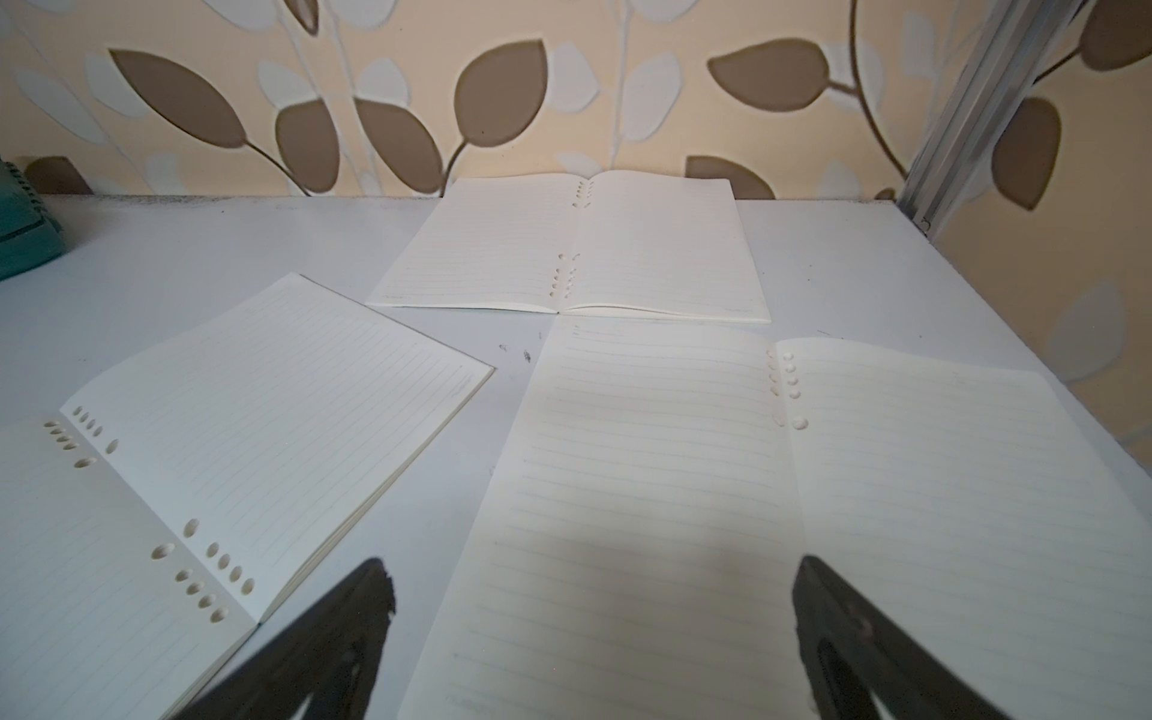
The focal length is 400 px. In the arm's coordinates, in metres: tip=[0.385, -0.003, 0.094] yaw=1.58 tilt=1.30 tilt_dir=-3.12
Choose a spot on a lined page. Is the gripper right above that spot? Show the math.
Lined page: at (618, 606)
Going straight down, the gripper lands at: (586, 676)
Offset right in the image ≈ 0.013 m
Offset up in the image ≈ 0.023 m
Image right, in the arm's axes = (cos(yaw), sin(yaw)) = (cos(1.58), sin(1.58)) = (-0.009, 1.000)
Image up, in the arm's axes = (-sin(yaw), cos(yaw)) = (-1.000, -0.009)
Move = offset right * image right + offset up * image up = 0.013 * (-0.009, 1.000) + 0.023 * (-1.000, -0.009) = (-0.023, 0.013) m
Goal = tip + move = (0.385, -0.003) + (-0.023, 0.013) = (0.362, 0.010) m
Length of the move = sqrt((-0.023)^2 + 0.013^2) = 0.026 m
Lined up (within 0.02 m)? 0.026 >= 0.02, so no
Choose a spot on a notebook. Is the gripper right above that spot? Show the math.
Notebook: at (618, 243)
Going straight down, the gripper lands at: (586, 676)
Offset right in the image ≈ 0.030 m
Offset up in the image ≈ 0.290 m
Image right, in the arm's axes = (cos(yaw), sin(yaw)) = (cos(1.58), sin(1.58)) = (-0.009, 1.000)
Image up, in the arm's axes = (-sin(yaw), cos(yaw)) = (-1.000, -0.009)
Move = offset right * image right + offset up * image up = 0.030 * (-0.009, 1.000) + 0.290 * (-1.000, -0.009) = (-0.290, 0.027) m
Goal = tip + move = (0.385, -0.003) + (-0.290, 0.027) = (0.095, 0.024) m
Length of the move = sqrt((-0.290)^2 + 0.027^2) = 0.291 m
Lined up (within 0.02 m)? 0.291 >= 0.02, so no
